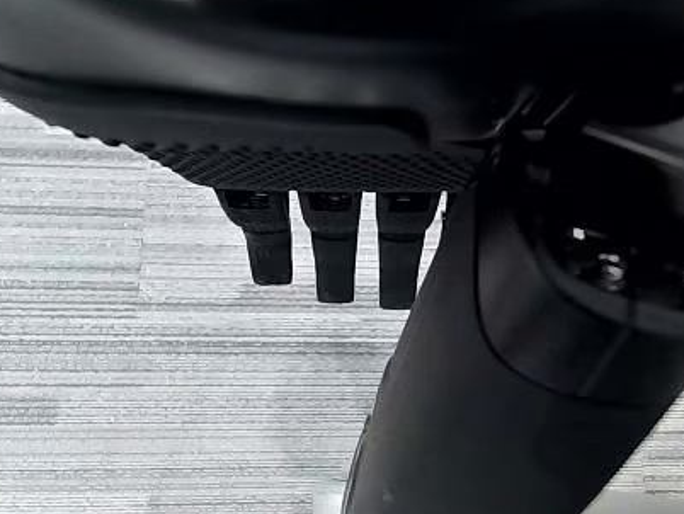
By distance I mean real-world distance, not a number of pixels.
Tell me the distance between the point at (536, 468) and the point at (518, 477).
They're about 0.004 m apart.

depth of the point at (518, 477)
0.066 m.

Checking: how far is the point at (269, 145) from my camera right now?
Looks like 0.066 m.

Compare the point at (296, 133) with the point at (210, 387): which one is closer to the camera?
Closer: the point at (296, 133)

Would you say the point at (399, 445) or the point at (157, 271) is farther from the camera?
The point at (157, 271) is further away.

